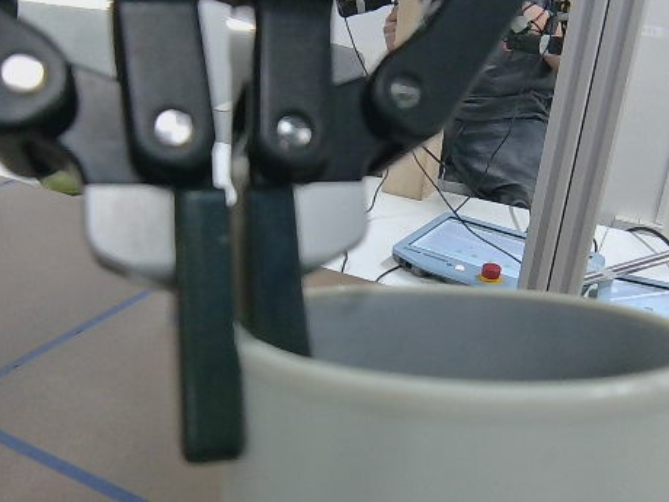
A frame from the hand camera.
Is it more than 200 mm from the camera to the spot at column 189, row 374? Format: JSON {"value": false}
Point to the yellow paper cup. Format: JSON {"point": null}
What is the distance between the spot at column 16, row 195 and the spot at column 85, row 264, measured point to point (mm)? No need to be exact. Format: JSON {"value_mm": 262}
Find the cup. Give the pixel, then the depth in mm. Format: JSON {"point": [476, 466], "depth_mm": 90}
